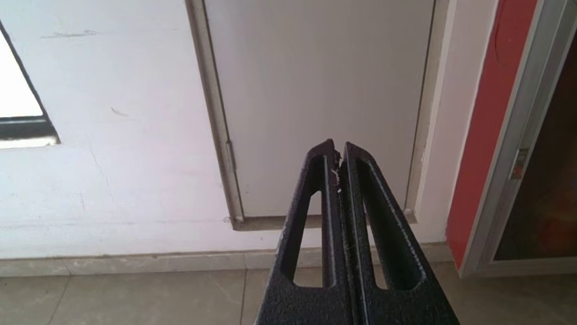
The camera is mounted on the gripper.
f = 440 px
Operator: Need the farther of the spot at (x=466, y=76) and the spot at (x=146, y=273) from the camera.
(1) the spot at (x=146, y=273) (2) the spot at (x=466, y=76)
Robot: 1
Operator: Need the farther of the spot at (x=431, y=35) and the spot at (x=6, y=278) from the camera.
(1) the spot at (x=431, y=35) (2) the spot at (x=6, y=278)
Robot: 2
Operator: Need the farther of the spot at (x=34, y=83) and the spot at (x=311, y=254) from the camera.
(1) the spot at (x=311, y=254) (2) the spot at (x=34, y=83)
Robot: 1
Operator: What's the as-the-crow-flies distance from the spot at (x=34, y=83) to the spot at (x=431, y=35)?
(1) 95.5 cm (2) 835.1 cm (3) 196.8 cm (4) 405.4 cm
Robot: 1
Operator: Quick sanity check: the spot at (x=288, y=130) more than 200 cm out from the camera?
(1) Yes (2) No
Robot: 2
